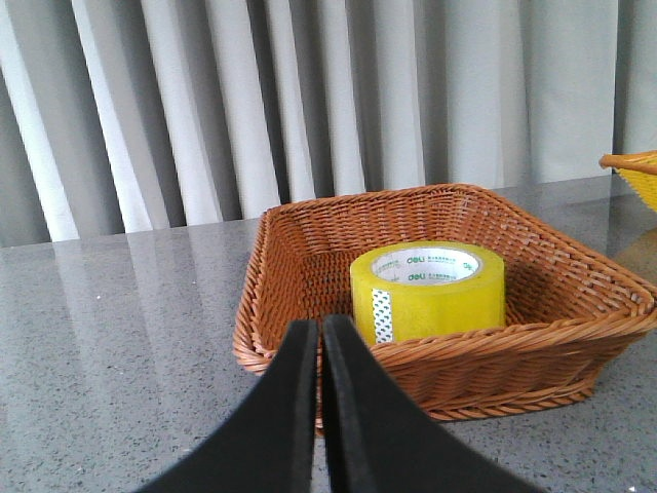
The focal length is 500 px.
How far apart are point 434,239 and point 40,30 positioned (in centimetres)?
59.2

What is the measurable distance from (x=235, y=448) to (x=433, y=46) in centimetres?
76.0

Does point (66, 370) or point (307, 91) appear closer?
point (66, 370)

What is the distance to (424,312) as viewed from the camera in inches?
12.44

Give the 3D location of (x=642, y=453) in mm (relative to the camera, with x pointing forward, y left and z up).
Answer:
(257, -159, -117)

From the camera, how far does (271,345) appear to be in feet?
0.927

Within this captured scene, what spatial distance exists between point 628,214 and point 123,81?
68.5 centimetres

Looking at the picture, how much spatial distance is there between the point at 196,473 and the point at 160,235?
70.1 cm

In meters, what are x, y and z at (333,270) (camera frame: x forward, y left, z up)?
(0.508, -0.004, -0.047)

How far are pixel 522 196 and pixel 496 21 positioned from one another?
251 millimetres

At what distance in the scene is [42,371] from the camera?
1.315 ft

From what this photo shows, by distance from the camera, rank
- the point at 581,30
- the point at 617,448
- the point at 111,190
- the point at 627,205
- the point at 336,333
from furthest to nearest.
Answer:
the point at 111,190 > the point at 581,30 > the point at 627,205 > the point at 617,448 > the point at 336,333

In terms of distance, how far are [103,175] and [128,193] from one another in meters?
0.060

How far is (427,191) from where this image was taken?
0.556 metres

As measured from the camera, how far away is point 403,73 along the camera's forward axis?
732 mm

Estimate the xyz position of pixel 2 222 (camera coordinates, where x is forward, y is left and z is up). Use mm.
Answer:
(777, 500, 2)

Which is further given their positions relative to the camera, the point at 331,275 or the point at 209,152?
the point at 209,152

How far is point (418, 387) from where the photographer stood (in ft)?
0.913

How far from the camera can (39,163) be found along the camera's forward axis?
2.378ft

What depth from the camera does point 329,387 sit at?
0.313 ft

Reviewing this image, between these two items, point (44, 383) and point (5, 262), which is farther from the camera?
point (5, 262)

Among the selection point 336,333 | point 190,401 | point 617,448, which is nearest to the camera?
point 336,333

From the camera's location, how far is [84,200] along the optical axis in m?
0.757
